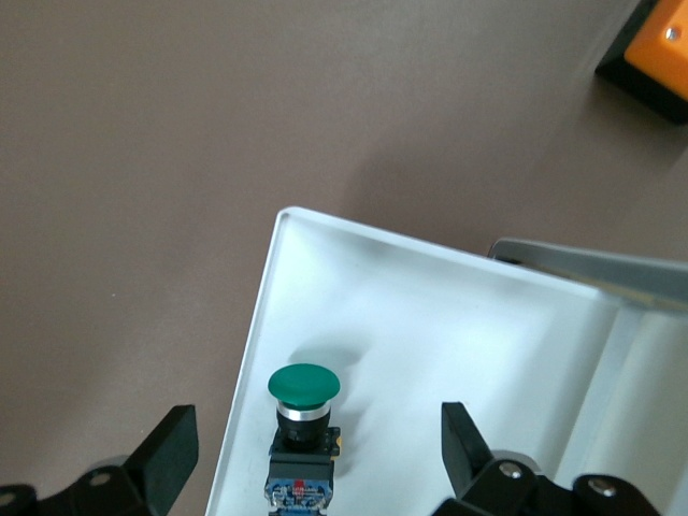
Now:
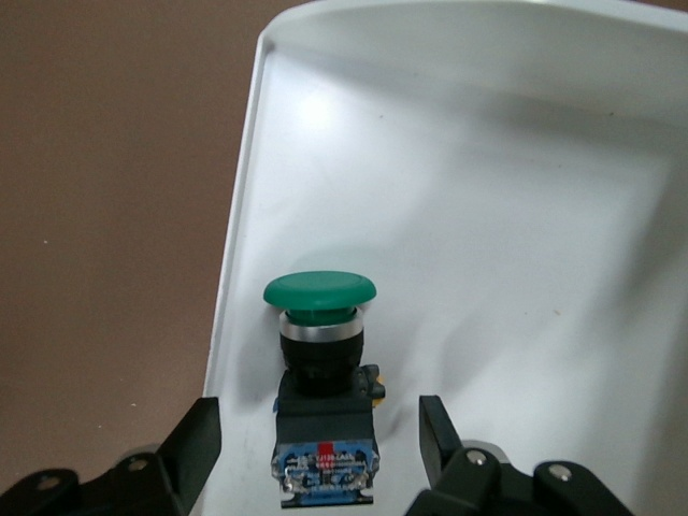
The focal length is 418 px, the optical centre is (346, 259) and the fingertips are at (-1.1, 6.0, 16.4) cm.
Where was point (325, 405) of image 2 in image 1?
[300, 457]
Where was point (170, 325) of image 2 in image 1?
[201, 363]
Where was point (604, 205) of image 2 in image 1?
[505, 334]
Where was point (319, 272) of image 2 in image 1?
[307, 367]
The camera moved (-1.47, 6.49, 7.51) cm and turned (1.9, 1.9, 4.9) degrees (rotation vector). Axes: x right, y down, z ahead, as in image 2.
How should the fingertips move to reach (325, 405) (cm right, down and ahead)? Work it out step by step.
Match in image 1: (300, 457)
Lens distortion: small
Without the rotation = (300, 457) rotated by (-1.9, -1.9, -4.9) degrees = (303, 479)
Parallax in y = 479 - 405 = 74 px
Pixels from centre = 479 - 259 = 220 px
Depth = (focal length * move down - pixels from centre * move ahead) / parallax = (418 * 6.49 - 220 * 7.51) / 74 = (2712.82 - 1652.2) / 74 = 1060.62 / 74 = 14.3 cm
Right of the camera = (x - centre x) * depth / focal length = (325 - 346) * 14.3 / 418 = -0.7 cm
Down from the camera = (y - centre y) * depth / focal length = (405 - 259) * 14.3 / 418 = 5.0 cm
Offset = (right, down, depth) - fingertips = (-0.7, 5.0, 14.3) - (-1.1, 6.0, 16.4) = (0.4, -1.0, -2.1) cm
Between the fingers? maybe
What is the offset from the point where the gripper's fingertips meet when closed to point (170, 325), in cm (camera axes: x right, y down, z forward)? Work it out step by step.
Match in image 1: (201, 363)
Lens distortion: small
Without the rotation = (201, 363) rotated by (-1.9, -1.9, -4.9) degrees = (194, 392)
Parallax in y = 392 - 325 = 67 px
Pixels from centre = 392 - 259 = 133 px
Depth = (focal length * move down - pixels from centre * move ahead) / parallax = (418 * 6.49 - 133 * 7.51) / 67 = (2712.82 - 998.83) / 67 = 1713.99 / 67 = 25.6 cm
Right of the camera = (x - centre x) * depth / focal length = (170 - 346) * 25.6 / 418 = -10.8 cm
Down from the camera = (y - centre y) * depth / focal length = (325 - 259) * 25.6 / 418 = 4.0 cm
Offset = (right, down, depth) - fingertips = (-10.8, 4.0, 25.6) - (-1.1, 6.0, 16.4) = (-9.7, -2.0, 9.2) cm
Between the fingers? no
